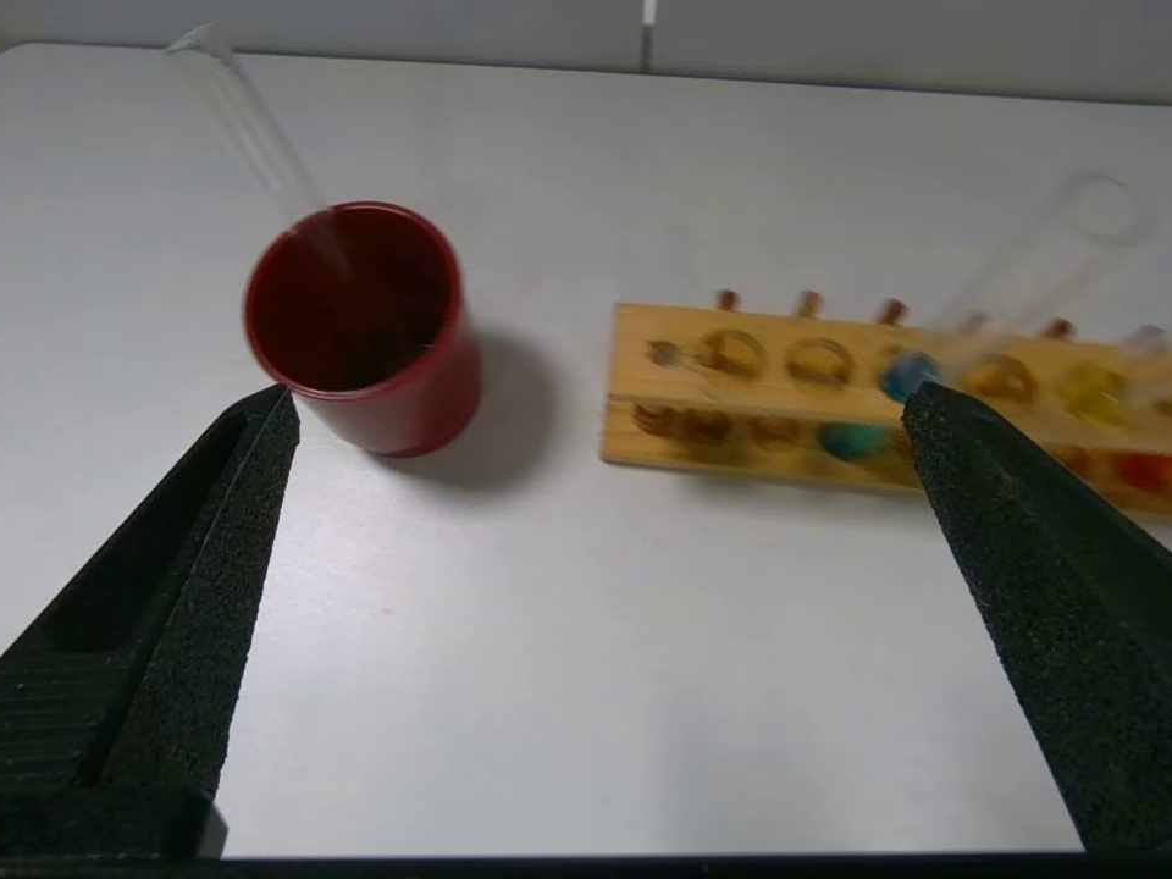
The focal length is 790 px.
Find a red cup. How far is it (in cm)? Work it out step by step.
Pixel: (353, 303)
Edges: (330, 209), (390, 456)
Apparent size = √((390 - 330)² + (456 - 209)²) = 254 px
True size ≈ 10.4 cm
Distance = focal length × true size / apparent size = 790 × 10.4 / 254 = 32.3 cm
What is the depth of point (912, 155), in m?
0.400
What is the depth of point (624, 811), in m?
0.309
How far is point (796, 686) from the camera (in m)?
0.320
